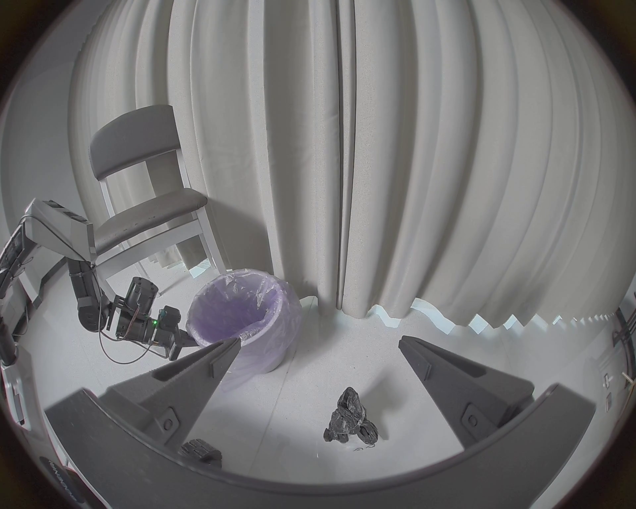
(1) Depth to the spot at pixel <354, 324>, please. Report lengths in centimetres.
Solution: 57.8 cm.
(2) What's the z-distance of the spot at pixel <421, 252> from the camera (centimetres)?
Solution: 40.6 cm.
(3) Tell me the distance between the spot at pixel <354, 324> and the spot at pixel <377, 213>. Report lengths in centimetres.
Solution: 40.3 cm.
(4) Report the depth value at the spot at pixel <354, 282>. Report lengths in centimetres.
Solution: 48.5 cm.
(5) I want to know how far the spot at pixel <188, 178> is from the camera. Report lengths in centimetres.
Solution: 56.0 cm.
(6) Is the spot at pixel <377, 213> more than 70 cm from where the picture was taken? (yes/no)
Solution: No.
